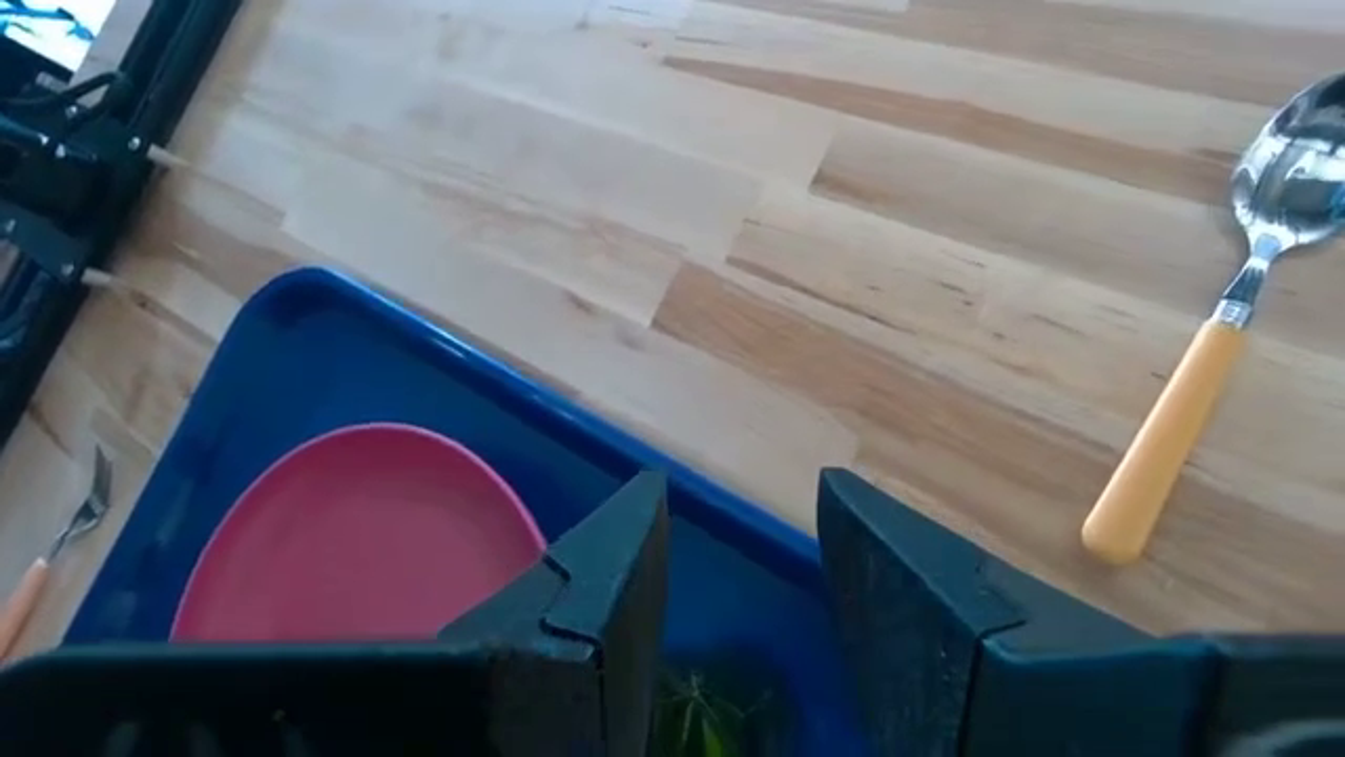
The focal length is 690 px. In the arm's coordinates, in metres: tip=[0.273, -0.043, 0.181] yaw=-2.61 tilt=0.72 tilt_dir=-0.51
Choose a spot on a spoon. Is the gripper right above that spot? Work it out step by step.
Spoon: pixel (1291, 167)
Where the gripper would land: (905, 529)
Offset right in the picture ≈ 0.146 m
Offset up in the picture ≈ 0.126 m
Picture right, in the arm's axes = (cos(yaw), sin(yaw)) = (cos(-2.61), sin(-2.61)) = (-0.862, -0.507)
Picture up, in the arm's axes = (-sin(yaw), cos(yaw)) = (0.507, -0.862)
Move = offset right × picture right + offset up × picture up = 0.146 × (-0.862, -0.507) + 0.126 × (0.507, -0.862) = (-0.062, -0.183) m
Goal = tip + move = (0.273, -0.043) + (-0.062, -0.183) = (0.211, -0.226) m
Length of the move = √((-0.062)² + (-0.183)²) = 0.193 m
Lined up (within 0.02 m)? 0.193 ≥ 0.02, so no
